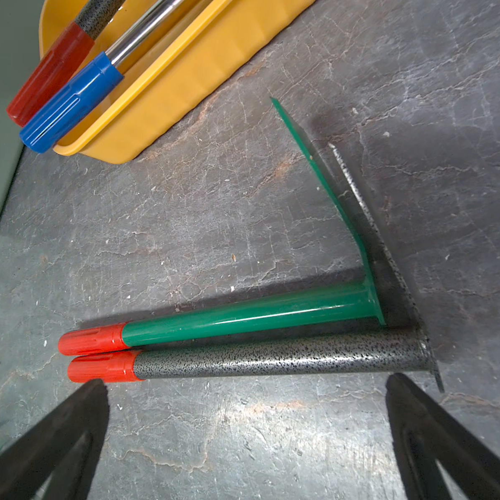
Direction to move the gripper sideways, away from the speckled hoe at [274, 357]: left.
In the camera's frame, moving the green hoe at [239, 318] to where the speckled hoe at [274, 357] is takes 0.9 inches right, 0.7 inches down and 1.0 inches back.
